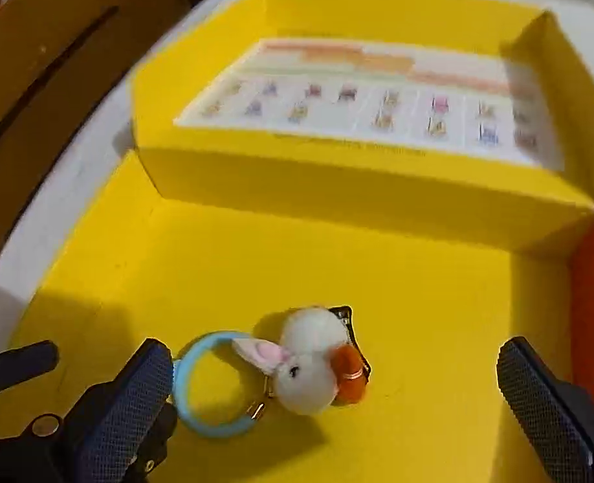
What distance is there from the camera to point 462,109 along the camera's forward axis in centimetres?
25.9

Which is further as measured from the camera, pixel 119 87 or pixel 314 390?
pixel 119 87

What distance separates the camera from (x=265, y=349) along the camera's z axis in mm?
189

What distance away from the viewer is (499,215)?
0.22m

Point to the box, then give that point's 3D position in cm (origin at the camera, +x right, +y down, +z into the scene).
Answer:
(440, 216), at (8.7, -1.5, 23.3)

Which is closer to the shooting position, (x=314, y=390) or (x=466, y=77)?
(x=314, y=390)

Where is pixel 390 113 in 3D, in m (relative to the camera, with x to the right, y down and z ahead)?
(0.064, -0.089, 0.263)

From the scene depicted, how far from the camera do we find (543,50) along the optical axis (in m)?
0.31

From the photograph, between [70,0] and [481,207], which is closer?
[481,207]

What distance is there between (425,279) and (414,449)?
0.335ft

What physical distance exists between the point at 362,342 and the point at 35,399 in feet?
0.72

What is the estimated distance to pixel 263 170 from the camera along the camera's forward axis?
256mm

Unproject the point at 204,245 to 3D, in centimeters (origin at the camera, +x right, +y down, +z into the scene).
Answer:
(-6.7, 0.3, 28.3)

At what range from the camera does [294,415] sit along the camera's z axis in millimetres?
199

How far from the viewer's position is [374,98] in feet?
0.91

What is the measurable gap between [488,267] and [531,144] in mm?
88

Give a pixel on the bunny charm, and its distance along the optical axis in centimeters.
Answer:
(304, 384), 17.4 centimeters

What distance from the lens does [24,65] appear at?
701 mm

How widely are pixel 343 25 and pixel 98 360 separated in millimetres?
395
